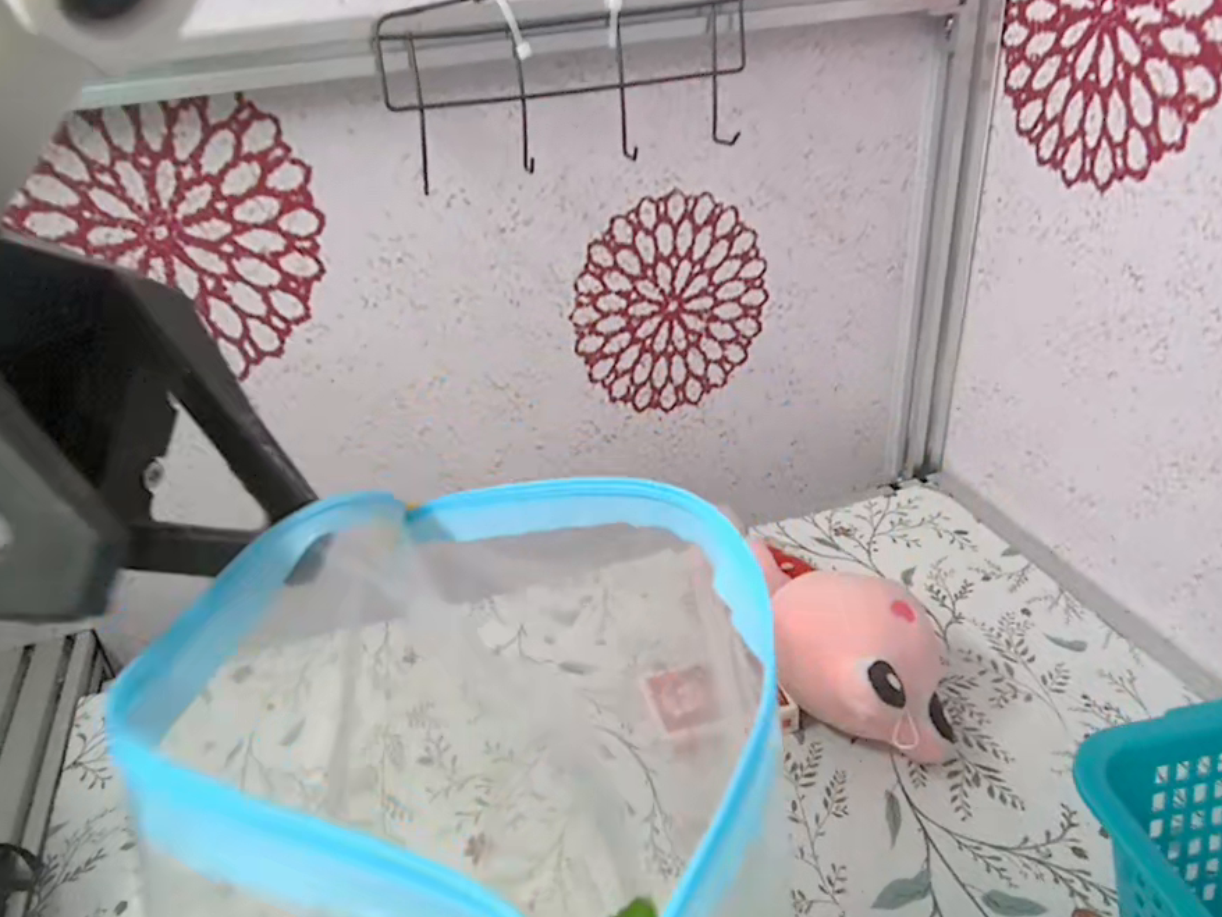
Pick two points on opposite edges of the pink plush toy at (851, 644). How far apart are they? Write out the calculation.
Physical size: about 8.6 cm
Endpoints: (819, 720), (880, 578)
Size in pixels = sqrt((880 - 819)^2 + (720 - 578)^2) = 155 px
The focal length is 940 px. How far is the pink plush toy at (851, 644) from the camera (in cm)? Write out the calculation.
Depth = focal length * physical size / size in pixels = 940 * 8.6 / 155 = 52.2 cm
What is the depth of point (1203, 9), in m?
0.548
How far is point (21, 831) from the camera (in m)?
0.569
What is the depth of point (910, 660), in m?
0.531
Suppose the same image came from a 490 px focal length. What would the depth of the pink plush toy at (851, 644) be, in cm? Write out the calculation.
Depth = focal length * physical size / size in pixels = 490 * 8.6 / 155 = 27.2 cm
